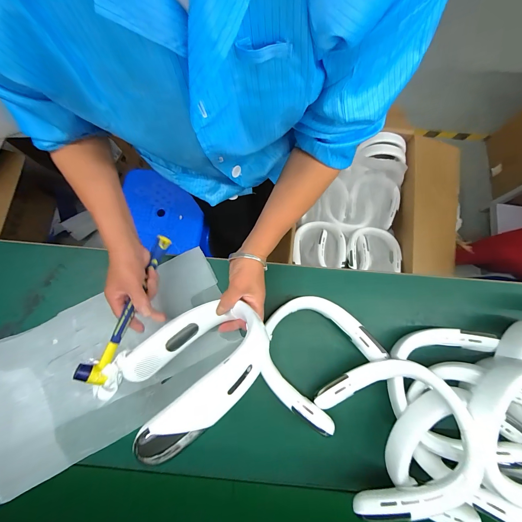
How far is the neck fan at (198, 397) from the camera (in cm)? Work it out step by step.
Edges: (133, 441), (268, 347)
Actual size ~ 23.5 cm
Size in pixels = sqrt((268 - 133)**2 + (441 - 347)**2) = 165 px
Focal length ~ 270 px
Depth = focal length * actual size / size in pixels = 270 * 23.5 / 165 = 38.5 cm
